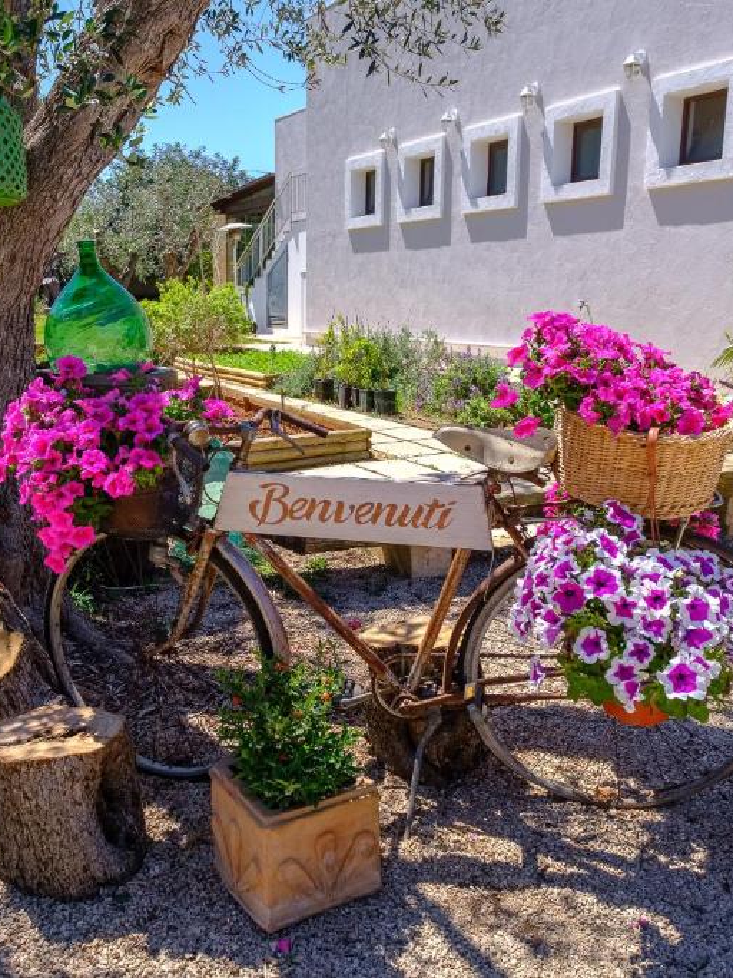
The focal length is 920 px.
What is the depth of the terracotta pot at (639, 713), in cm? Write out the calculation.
Opposite edges: (605, 713), (669, 716)
True size: about 15.6 cm
Apparent size = sqrt((669 - 605)^2 + (716 - 713)^2) = 64 px
Depth = focal length * true size / apparent size = 920 * 15.6 / 64 = 224.2 cm
